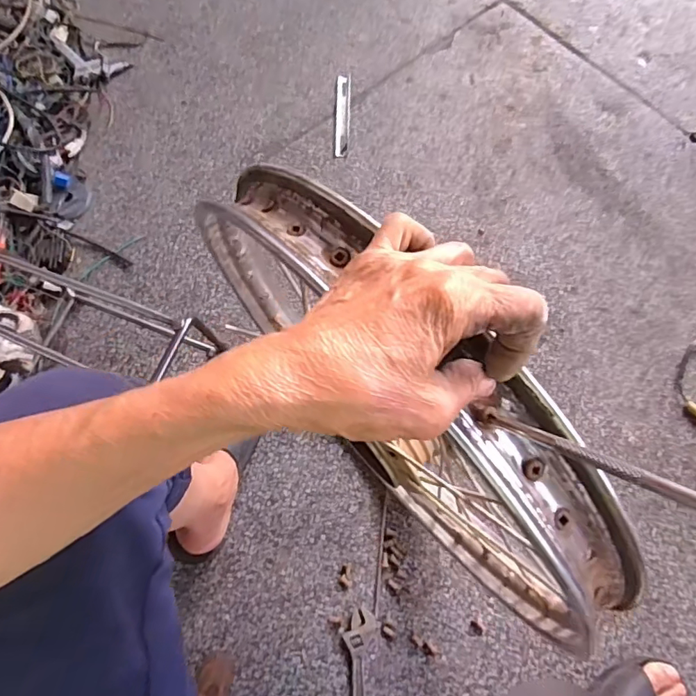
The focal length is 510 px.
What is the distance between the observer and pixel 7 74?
2.699 ft

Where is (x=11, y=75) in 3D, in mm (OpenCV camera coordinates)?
(-560, -454, 822)

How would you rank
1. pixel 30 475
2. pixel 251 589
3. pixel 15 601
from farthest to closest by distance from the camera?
pixel 251 589
pixel 15 601
pixel 30 475

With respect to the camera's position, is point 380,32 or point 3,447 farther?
point 380,32

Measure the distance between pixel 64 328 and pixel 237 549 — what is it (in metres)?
0.395

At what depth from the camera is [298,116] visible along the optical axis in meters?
0.863

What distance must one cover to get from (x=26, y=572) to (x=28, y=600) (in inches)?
0.83

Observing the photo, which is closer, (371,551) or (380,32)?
(371,551)

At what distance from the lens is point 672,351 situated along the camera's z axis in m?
0.761

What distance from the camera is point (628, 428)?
2.377ft

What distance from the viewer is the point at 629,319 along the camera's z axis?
77.3cm

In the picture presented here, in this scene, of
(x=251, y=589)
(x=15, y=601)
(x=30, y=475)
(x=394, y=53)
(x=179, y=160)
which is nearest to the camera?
(x=30, y=475)

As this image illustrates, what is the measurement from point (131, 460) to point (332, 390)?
0.275 ft

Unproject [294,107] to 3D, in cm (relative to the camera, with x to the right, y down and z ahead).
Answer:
(-9.2, -41.6, 86.7)

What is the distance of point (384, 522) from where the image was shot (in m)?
0.681

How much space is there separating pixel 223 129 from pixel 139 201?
18.7 cm

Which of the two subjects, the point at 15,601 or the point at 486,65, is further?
the point at 486,65

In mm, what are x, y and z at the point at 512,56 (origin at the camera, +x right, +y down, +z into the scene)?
(296, -528, 916)

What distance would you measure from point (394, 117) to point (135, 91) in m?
0.457

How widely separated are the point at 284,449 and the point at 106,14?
2.887 ft

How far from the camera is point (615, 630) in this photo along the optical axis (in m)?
0.660

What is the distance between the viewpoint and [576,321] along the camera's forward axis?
2.552 ft

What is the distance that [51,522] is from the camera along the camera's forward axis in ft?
0.690
